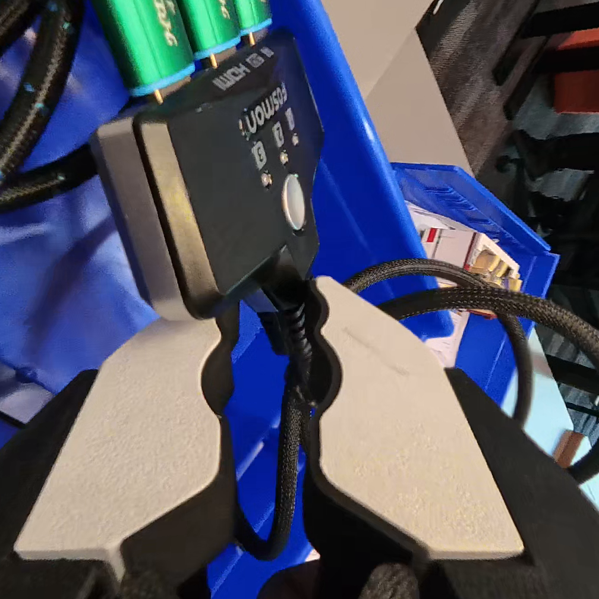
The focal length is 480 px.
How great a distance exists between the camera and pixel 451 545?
0.208 ft

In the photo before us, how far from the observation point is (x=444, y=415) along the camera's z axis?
8.4 centimetres

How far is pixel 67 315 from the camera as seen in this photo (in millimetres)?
212

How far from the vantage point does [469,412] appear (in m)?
0.085

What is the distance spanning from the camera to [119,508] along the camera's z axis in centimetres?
6.6

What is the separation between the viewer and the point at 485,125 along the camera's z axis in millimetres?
1991

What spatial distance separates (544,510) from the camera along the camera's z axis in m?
0.069

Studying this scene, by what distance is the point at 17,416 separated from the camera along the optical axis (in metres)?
0.206
